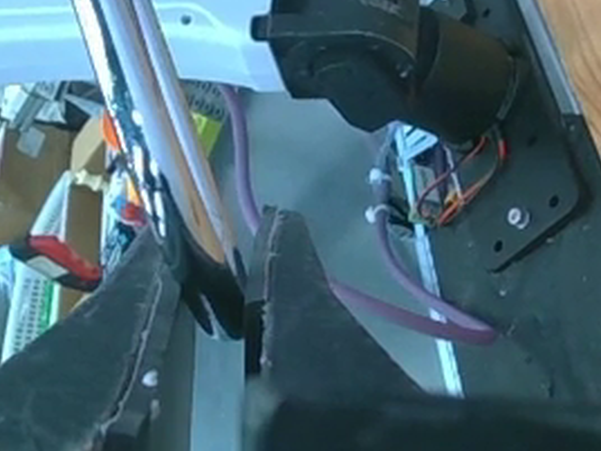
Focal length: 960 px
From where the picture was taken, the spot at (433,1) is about 0.606 meters away.
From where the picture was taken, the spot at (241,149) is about 0.802 meters away.
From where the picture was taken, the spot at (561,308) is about 0.462 meters away.
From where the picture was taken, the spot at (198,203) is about 0.122 meters away.
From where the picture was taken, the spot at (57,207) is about 1.277 meters away.
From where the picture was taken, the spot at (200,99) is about 0.833 meters away.
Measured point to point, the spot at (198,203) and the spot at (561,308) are 0.367 meters apart.
